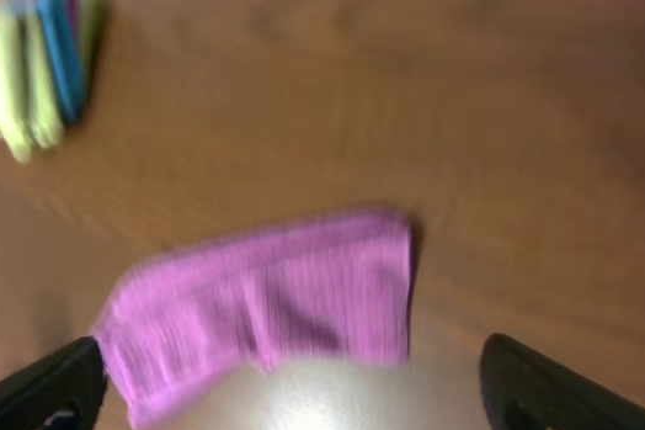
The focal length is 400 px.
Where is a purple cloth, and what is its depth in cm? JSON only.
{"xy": [280, 295], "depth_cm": 32.4}
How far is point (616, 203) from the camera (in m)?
0.234
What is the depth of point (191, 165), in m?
0.404
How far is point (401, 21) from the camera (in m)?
0.316
